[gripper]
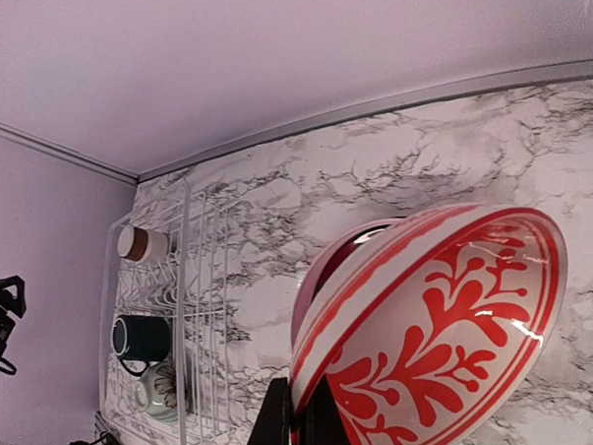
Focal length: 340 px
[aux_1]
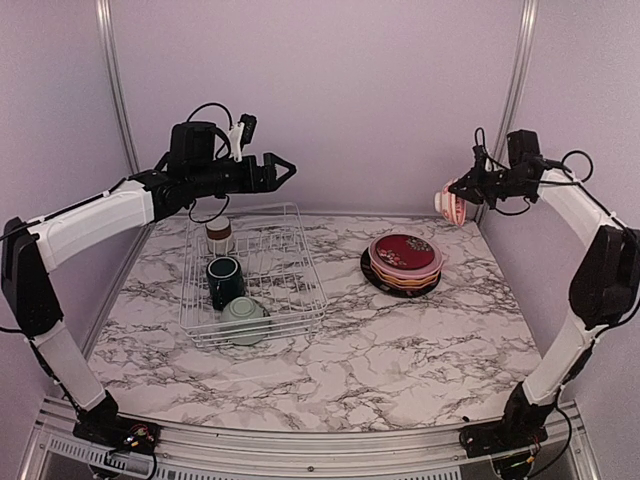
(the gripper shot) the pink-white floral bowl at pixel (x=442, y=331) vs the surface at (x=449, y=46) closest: pink-white floral bowl at pixel (x=442, y=331)
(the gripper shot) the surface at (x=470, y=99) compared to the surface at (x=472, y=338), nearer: surface at (x=472, y=338)
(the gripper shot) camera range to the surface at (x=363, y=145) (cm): 43.9
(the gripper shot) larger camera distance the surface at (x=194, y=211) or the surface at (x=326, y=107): surface at (x=194, y=211)
